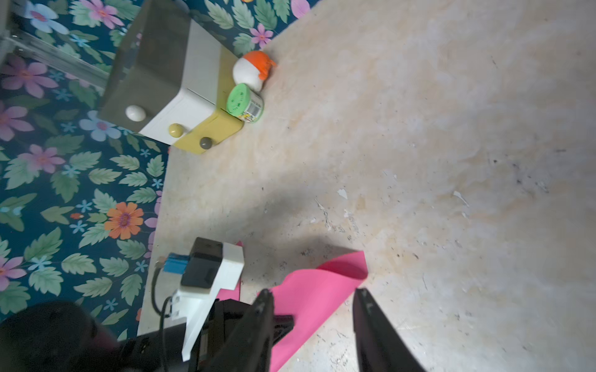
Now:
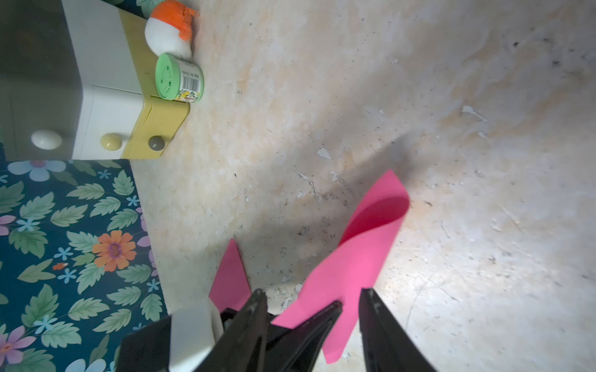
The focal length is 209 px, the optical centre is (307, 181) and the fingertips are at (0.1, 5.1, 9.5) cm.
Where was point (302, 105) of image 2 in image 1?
[336, 153]
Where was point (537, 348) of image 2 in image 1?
out of view
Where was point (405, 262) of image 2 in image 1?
[387, 301]
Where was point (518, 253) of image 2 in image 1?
[478, 315]
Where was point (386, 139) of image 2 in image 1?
[394, 197]
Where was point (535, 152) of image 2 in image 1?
[499, 239]
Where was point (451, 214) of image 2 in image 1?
[432, 270]
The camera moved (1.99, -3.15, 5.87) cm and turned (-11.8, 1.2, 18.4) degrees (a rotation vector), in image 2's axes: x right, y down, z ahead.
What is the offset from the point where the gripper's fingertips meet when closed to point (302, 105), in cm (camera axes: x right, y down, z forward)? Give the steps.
In image 1: (336, 153)
Lens distortion: small, but non-square pixels can throw off triangulation
Depth by eye: about 26.3 cm
Right of the camera: about -0.6 cm
Down from the camera: about -8.9 cm
Offset = (right, down, depth) - fingertips = (-0.6, -8.9, 26.3) - (0.1, 5.1, 9.5) = (-0.7, -14.0, 16.8) cm
Would closing now pinch that exact spot? no
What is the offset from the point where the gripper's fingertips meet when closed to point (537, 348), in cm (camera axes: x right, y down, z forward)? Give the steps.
In image 1: out of view, so can't triangulate
Depth by eye: about 16.2 cm
Right of the camera: about 17.8 cm
Down from the camera: about 12.3 cm
Offset = (right, down, depth) - fingertips = (17.8, 12.3, 16.2) - (0.1, 5.1, 9.5) = (17.7, 7.2, 6.7) cm
Would closing now pinch that exact spot? no
